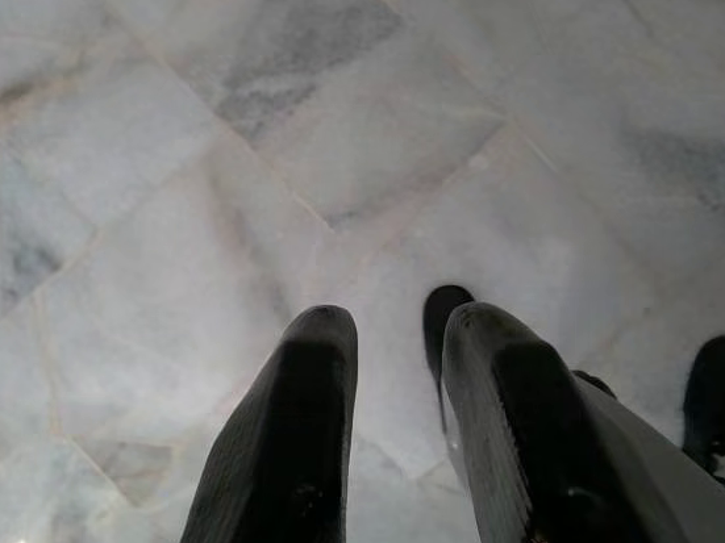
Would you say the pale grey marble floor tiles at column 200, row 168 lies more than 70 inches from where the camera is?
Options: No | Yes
No
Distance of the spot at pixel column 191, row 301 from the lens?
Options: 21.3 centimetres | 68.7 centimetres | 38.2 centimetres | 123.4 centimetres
68.7 centimetres
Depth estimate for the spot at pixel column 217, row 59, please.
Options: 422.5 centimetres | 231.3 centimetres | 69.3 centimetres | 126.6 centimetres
69.3 centimetres
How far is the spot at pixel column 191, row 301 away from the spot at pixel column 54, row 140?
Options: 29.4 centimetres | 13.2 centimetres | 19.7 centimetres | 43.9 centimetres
29.4 centimetres
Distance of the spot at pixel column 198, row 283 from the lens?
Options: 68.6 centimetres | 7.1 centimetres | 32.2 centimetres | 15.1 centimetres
68.6 centimetres
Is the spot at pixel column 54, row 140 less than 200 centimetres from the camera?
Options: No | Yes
Yes
